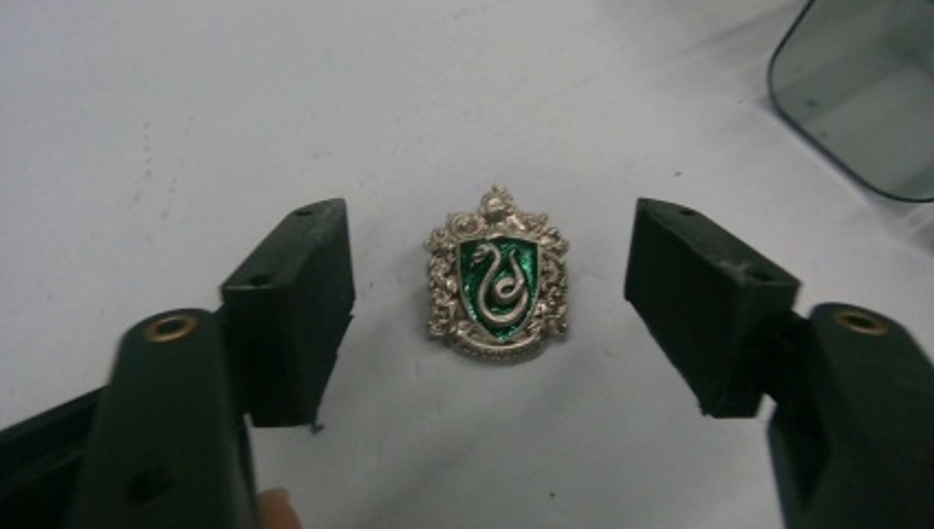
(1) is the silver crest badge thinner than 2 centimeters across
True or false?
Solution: false
